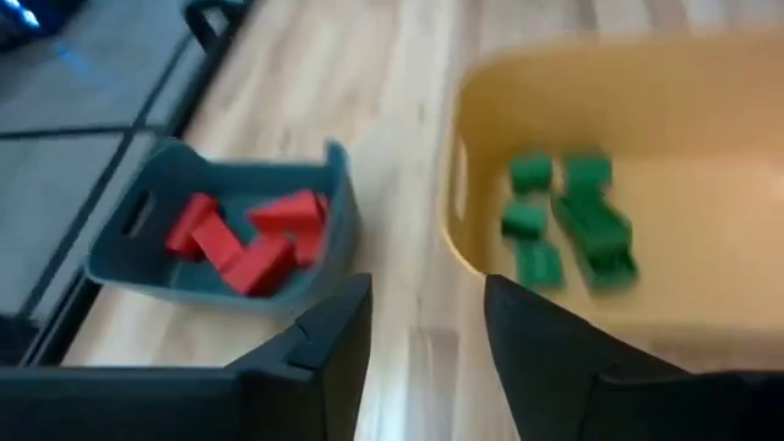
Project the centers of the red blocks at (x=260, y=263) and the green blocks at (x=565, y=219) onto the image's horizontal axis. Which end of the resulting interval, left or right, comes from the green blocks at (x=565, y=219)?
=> right
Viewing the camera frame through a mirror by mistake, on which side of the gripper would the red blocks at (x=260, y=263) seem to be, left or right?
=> right
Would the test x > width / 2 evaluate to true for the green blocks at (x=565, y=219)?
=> yes
